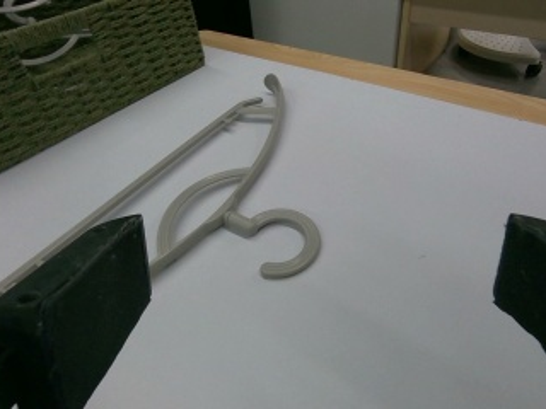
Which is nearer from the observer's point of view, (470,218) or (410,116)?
(470,218)

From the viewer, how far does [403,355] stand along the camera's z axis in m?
0.22

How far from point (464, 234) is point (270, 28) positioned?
1.66 meters

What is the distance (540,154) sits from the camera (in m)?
0.33

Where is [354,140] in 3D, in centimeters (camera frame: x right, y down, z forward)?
(8.3, -6.5, 37.6)

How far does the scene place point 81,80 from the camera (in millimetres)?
436

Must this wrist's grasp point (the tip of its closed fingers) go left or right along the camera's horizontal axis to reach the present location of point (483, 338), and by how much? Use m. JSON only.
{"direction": "right", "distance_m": 0.114}

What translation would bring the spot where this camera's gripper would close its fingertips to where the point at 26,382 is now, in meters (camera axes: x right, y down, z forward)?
(-0.053, 0.023, -0.050)

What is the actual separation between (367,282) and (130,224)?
20.3cm

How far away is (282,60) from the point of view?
1.881ft

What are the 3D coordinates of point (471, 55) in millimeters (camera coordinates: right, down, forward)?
(983, -738, 1781)

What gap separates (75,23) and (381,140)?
35.3 cm

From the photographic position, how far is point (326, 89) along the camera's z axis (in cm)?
46.2

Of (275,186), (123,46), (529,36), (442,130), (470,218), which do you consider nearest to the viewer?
(470,218)

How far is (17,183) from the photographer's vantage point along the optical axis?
1.290 ft

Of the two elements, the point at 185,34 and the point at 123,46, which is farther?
the point at 185,34

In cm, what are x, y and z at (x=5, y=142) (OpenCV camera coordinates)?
(-28.2, -6.6, 40.1)

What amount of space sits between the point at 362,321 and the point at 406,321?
2.8 centimetres

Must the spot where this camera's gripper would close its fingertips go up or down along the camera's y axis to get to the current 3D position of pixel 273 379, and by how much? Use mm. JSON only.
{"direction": "down", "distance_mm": 96}

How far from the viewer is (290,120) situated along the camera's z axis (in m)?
0.42

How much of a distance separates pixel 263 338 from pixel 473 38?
189.3 cm

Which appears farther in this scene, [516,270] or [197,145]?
[197,145]

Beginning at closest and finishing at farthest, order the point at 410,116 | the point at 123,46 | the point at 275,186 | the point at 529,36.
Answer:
the point at 275,186 < the point at 410,116 < the point at 123,46 < the point at 529,36

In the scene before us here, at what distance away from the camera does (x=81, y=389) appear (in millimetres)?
68

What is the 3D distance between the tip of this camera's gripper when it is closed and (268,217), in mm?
194

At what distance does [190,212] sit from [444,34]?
187.9 centimetres

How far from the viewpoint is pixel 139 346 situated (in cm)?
24.3
